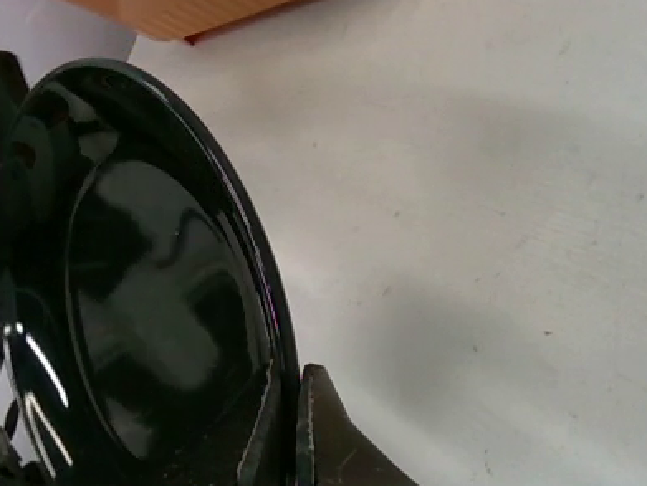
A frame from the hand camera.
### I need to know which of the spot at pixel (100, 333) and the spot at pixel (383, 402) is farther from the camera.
the spot at pixel (383, 402)

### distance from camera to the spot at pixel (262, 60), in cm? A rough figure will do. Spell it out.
fifty-one centimetres

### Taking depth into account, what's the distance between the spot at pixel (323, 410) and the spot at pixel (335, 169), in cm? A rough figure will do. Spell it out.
thirty-two centimetres

